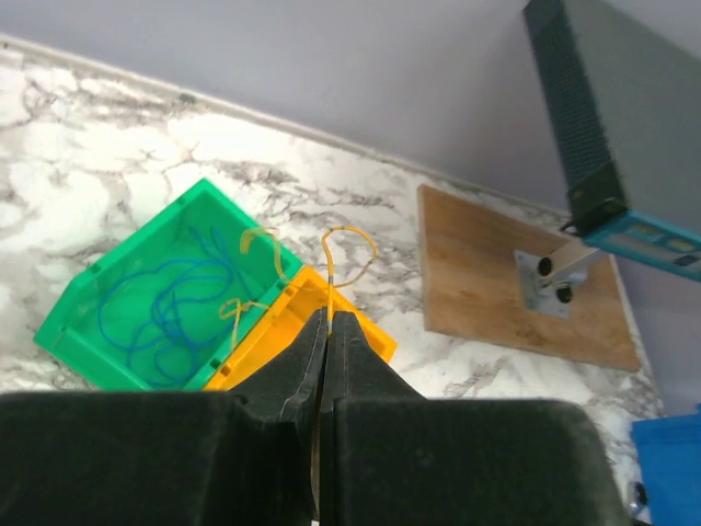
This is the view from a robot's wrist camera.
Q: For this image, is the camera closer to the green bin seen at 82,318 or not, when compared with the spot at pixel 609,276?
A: Yes.
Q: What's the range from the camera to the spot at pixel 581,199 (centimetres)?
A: The depth is 30.7 centimetres.
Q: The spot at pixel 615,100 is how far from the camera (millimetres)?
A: Approximately 342 millimetres.
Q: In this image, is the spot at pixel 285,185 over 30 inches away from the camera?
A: No.
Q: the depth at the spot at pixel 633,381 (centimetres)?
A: 71.3 centimetres, roughly.
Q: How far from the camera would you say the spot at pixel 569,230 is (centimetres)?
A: It's about 30.8 centimetres away.
